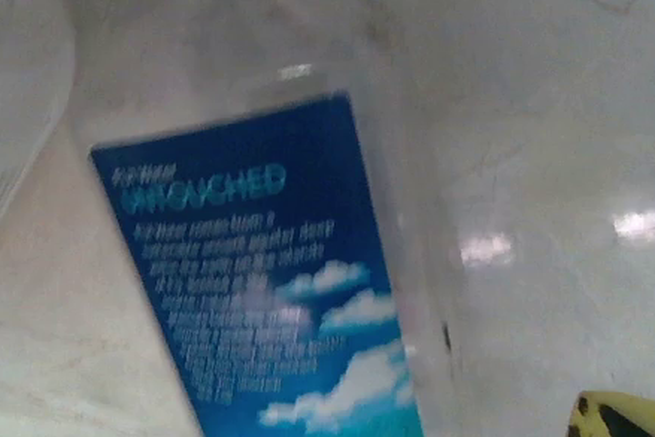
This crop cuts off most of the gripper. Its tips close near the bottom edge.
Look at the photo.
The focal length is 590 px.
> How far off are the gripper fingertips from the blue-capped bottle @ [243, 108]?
50 millimeters.
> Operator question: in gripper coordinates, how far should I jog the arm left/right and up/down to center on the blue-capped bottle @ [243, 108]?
4 millimeters left, then 50 millimeters up.
